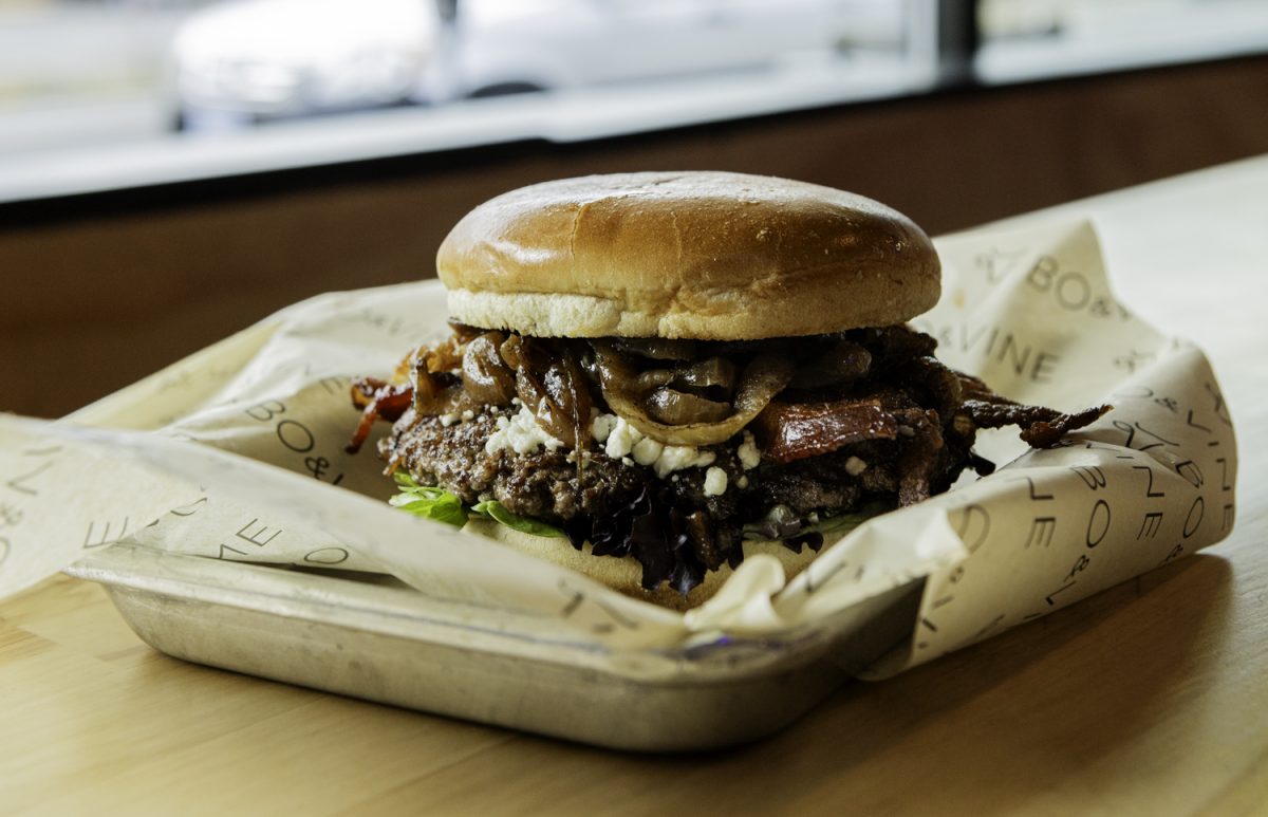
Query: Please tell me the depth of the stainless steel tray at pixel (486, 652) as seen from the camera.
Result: 14.8 inches
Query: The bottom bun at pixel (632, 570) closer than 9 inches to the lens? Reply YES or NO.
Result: NO
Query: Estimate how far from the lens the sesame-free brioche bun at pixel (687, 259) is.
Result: 17.3 inches
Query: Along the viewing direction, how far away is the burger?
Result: 17.8 inches
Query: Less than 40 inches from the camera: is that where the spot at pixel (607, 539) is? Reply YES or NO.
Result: YES
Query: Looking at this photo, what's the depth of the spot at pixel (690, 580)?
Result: 17.1 inches
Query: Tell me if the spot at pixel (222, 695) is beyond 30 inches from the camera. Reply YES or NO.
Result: NO
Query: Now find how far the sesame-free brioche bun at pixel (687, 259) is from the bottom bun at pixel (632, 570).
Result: 2.8 inches
